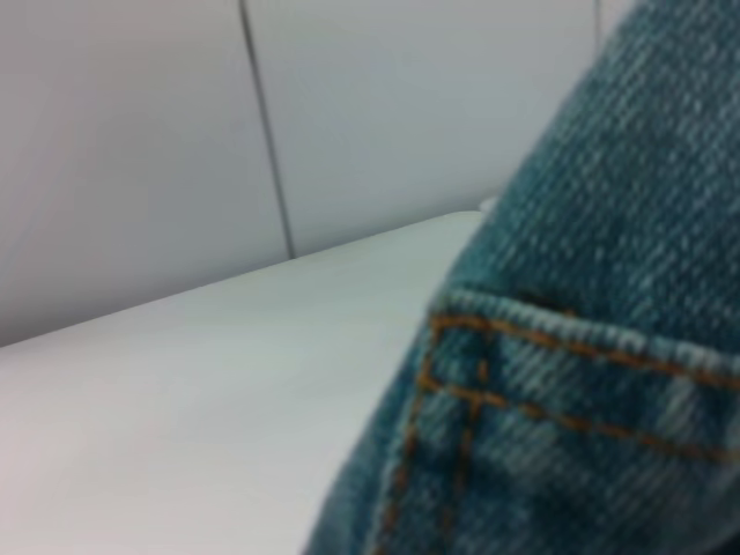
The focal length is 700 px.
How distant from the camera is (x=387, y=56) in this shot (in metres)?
0.651

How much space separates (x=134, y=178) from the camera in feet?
1.878

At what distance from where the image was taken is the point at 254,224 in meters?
0.643

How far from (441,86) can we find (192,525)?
1.638ft

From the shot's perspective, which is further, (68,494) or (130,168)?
(130,168)

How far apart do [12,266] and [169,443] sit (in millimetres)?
258

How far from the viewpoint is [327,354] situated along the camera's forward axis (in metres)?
0.468

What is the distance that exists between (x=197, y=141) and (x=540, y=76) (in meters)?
0.374

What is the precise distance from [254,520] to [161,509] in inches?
2.00

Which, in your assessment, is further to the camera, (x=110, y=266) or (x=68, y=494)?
(x=110, y=266)

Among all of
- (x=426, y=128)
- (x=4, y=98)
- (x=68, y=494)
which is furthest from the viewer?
(x=426, y=128)

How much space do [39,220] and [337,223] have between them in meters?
0.261

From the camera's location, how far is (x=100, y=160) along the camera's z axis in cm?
55.4

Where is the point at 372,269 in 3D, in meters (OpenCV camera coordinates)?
(-0.004, -0.008, 0.610)

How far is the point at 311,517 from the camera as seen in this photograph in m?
0.315

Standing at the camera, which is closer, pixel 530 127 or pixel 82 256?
pixel 82 256

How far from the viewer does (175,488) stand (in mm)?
351

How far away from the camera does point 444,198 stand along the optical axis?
2.431ft

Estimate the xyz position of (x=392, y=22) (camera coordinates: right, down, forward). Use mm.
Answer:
(14, -235, 643)

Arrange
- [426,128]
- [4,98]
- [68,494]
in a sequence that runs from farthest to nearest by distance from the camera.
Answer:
[426,128], [4,98], [68,494]

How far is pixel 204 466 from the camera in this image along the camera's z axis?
0.365 metres

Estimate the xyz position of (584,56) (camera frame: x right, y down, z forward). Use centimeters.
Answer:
(22.5, -24.3, 76.8)

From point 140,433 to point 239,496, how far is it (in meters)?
0.100
